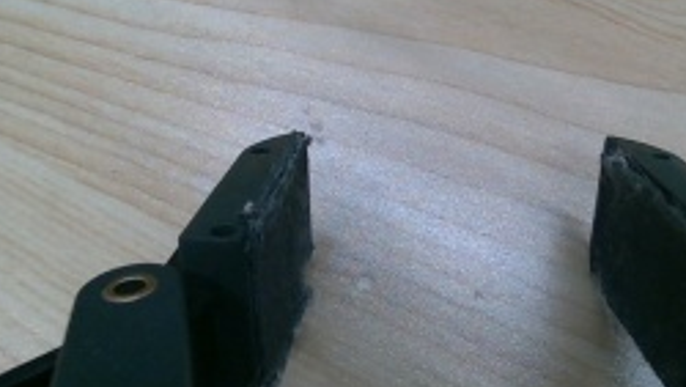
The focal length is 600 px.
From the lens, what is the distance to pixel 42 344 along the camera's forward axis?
4.19 inches

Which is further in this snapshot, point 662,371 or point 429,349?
point 429,349

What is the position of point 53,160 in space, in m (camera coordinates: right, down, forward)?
(-0.056, -0.007, 0.123)

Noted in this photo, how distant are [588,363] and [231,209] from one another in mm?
64

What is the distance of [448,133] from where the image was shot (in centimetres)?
11.8

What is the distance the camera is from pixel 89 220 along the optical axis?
0.12 meters

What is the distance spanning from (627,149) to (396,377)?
51 mm

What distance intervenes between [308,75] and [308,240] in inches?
1.55

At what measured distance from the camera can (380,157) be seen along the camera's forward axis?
0.12 meters

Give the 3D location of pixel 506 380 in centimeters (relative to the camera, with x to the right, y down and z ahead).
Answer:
(2.7, 3.0, 9.6)

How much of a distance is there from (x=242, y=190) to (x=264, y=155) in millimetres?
12

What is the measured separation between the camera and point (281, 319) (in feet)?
0.26

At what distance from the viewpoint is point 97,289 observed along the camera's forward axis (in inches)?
2.64

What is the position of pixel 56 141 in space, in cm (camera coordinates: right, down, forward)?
(-5.7, -1.1, 12.5)

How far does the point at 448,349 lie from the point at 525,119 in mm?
49

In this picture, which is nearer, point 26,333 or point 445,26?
point 26,333

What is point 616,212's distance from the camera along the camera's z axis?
0.08 metres

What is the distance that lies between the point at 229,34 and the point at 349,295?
0.217ft

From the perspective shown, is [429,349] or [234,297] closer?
[234,297]

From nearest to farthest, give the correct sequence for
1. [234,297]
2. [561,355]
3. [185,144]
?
[234,297] < [561,355] < [185,144]

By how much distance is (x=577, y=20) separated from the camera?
0.13m

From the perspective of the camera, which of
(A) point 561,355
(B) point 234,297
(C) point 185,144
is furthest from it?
(C) point 185,144

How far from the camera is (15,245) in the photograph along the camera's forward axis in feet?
0.38
